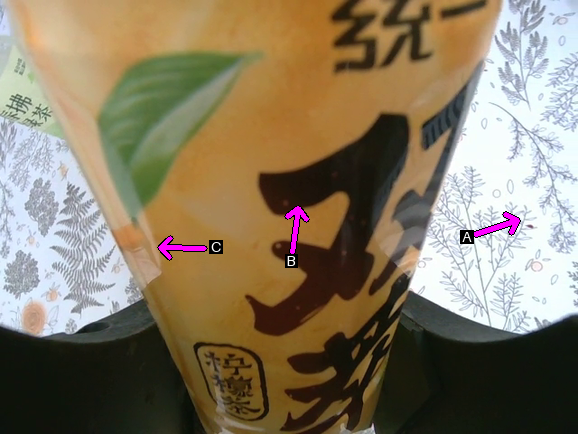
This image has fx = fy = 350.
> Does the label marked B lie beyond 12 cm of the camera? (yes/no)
no
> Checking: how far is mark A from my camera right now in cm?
27.7 cm
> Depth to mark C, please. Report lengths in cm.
5.5 cm
